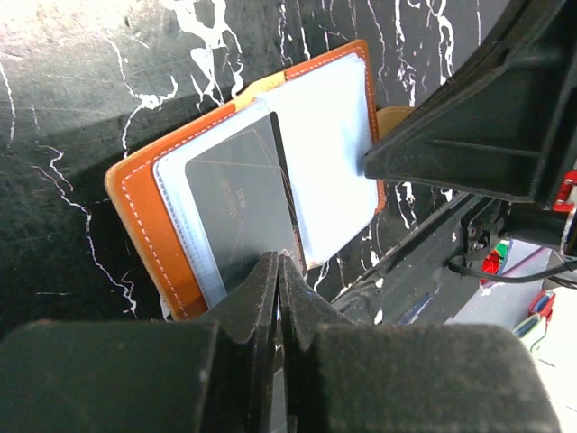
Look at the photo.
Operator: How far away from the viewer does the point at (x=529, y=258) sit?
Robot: From the look of it, the point at (x=529, y=258) is 0.487 m from the camera.
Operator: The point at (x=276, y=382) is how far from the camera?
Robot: The estimated depth of the point at (x=276, y=382) from the camera is 0.087 m.
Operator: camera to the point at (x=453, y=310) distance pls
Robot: The estimated depth of the point at (x=453, y=310) from the camera is 0.373 m.
